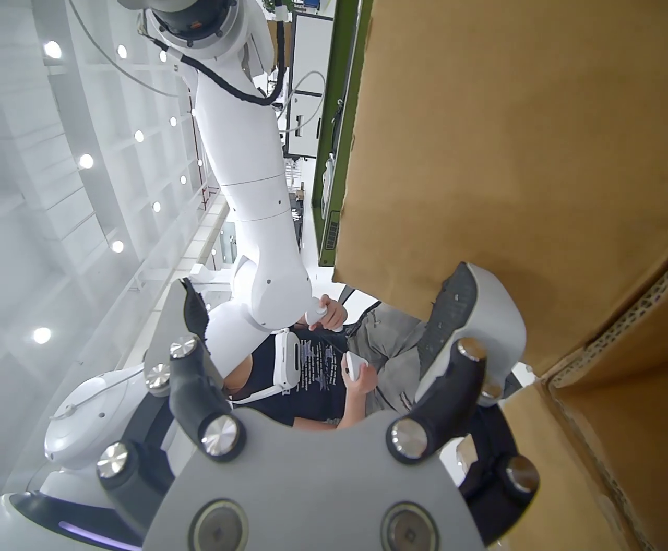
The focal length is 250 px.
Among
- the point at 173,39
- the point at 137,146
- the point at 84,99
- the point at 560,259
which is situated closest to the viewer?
the point at 560,259

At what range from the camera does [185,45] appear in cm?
18.5

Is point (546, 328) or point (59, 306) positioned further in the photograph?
point (59, 306)

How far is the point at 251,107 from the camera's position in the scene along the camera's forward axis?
0.240 metres

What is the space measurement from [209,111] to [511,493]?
311mm

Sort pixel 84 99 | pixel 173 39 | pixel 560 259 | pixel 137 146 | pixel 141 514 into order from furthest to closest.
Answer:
pixel 137 146 > pixel 84 99 > pixel 173 39 > pixel 560 259 > pixel 141 514

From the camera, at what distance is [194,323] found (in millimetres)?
98

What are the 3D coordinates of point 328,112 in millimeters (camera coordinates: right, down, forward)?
(13, -400, 639)

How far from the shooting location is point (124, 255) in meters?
4.793

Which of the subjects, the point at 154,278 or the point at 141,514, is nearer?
the point at 141,514

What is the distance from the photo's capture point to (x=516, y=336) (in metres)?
0.074

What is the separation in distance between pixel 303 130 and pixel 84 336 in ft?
17.102

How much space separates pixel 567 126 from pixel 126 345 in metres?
6.180

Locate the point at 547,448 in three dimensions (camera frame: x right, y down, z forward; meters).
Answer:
(0.107, 0.088, 0.105)

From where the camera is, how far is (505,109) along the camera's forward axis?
100 millimetres

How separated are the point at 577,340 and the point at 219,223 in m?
7.188

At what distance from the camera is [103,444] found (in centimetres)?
25.6

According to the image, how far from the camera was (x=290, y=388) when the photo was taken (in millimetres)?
703

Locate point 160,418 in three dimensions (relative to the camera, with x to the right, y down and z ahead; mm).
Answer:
(-49, 46, 72)

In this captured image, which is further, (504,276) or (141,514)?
(504,276)

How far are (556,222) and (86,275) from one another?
577.3 cm

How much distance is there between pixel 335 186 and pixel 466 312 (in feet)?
1.534

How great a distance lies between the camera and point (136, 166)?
4825mm
